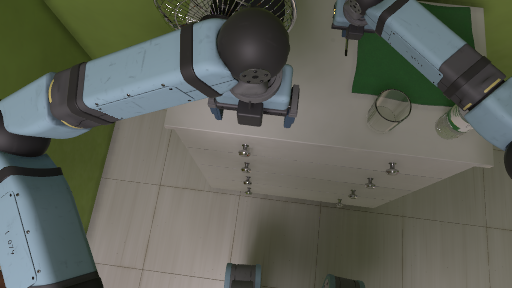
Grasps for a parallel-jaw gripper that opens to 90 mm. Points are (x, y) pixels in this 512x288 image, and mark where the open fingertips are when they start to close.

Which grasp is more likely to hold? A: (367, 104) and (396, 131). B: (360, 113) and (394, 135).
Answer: A

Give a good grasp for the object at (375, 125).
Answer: [[366, 108], [397, 131]]

